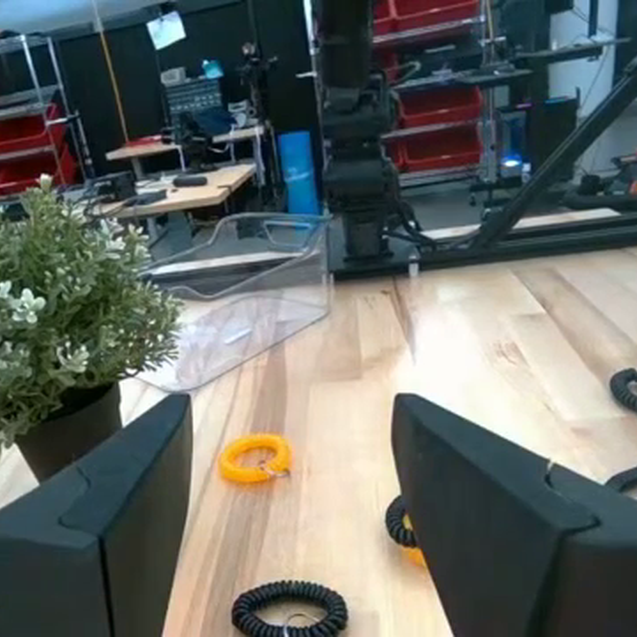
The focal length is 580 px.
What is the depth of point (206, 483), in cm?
42.1
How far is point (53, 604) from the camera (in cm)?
4.8
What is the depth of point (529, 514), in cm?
6.3
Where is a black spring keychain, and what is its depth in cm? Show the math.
Location: (283, 591)
Edge pixels: (232, 608), (345, 608)
Apparent span = 345 − 232 = 113 px
True span ≈ 6.0 cm
Distance from the camera = focal length × true span / apparent span = 580 × 6.0 / 113 = 30.8 cm
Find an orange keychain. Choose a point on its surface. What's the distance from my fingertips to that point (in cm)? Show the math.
Where the fingertips would meet: pixel (296, 423), depth ≈ 11.0 cm
Orange keychain: pixel (264, 441), depth ≈ 44.8 cm
Forward = object depth − fingertip depth = 44.8 − 11.0 = 33.8 cm
Right of the fingertips ≈ 0.6 cm
Down from the fingertips ≈ 7.3 cm
Distance = √(forward² + right² + down²) = √(33.8² + 0.6² + 7.3²) = 34.6 cm
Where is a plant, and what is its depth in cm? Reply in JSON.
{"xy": [32, 319], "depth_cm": 31.5}
